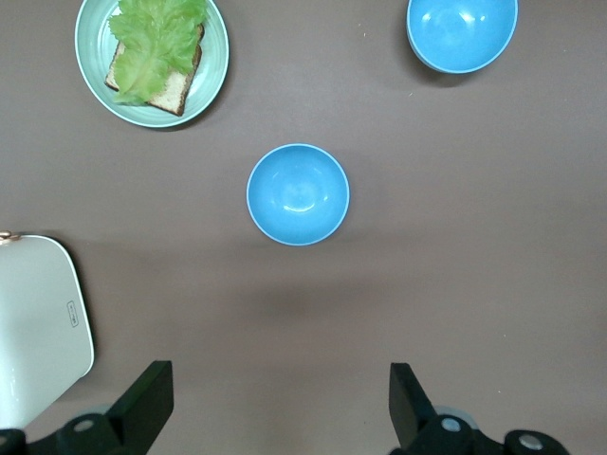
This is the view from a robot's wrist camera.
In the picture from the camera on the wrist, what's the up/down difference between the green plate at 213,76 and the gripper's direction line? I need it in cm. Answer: 24.3 cm up
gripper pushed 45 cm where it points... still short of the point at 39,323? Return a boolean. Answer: False
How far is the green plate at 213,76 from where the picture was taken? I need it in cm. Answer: Roughly 49.6 cm
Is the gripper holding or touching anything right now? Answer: No, its fingers are spread apart with nothing between them.
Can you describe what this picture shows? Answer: A brownish-grey surface seen from above holds a plate with bread and lettuce, two blue bowls and a rounded white object at the left edge, with two black gripper fingers at the bottom.
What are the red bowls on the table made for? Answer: The bowls are blue rather than red, and they look like ordinary small bowls for holding food.
